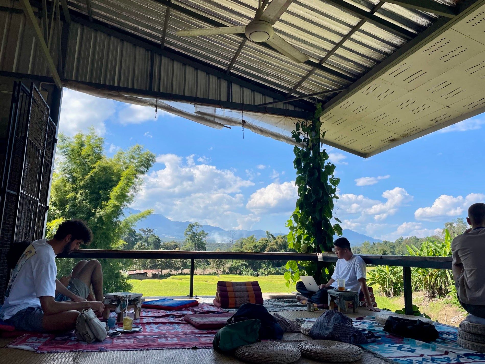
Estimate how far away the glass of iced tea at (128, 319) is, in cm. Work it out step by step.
Edges: (129, 311), (127, 330)
Actual size ≈ 15.7 cm
Apparent size = √((129 − 127)² + (330 − 311)²) = 19 px
Focal length ≈ 360 px
Distance from the camera = focal length × actual size ÷ apparent size = 360 × 15.7 ÷ 19 = 297.5 cm
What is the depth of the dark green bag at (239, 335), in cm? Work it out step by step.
Edges: (212, 343), (260, 327)
Actual size ≈ 33.4 cm
Apparent size = √((260 − 212)² + (343 − 327)²) = 51 px
Distance from the camera = focal length × actual size ÷ apparent size = 360 × 33.4 ÷ 51 = 235.8 cm
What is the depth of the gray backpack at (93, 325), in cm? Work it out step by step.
Edges: (90, 308), (90, 342)
Actual size ≈ 24.3 cm
Apparent size = 342 − 308 = 34 px
Distance from the camera = focal length × actual size ÷ apparent size = 360 × 24.3 ÷ 34 = 257.3 cm
